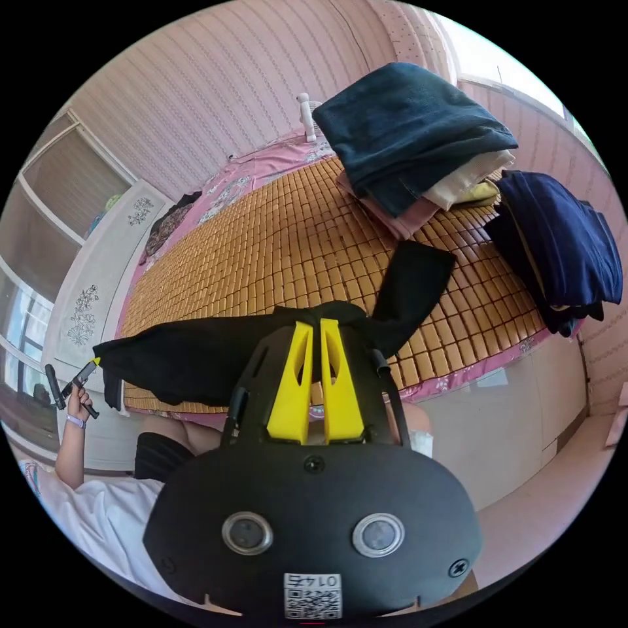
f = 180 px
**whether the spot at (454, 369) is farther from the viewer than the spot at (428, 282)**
No.

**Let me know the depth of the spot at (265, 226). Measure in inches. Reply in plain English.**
Approximately 18.7 inches.

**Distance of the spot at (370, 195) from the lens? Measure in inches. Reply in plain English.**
Looks like 9.3 inches.

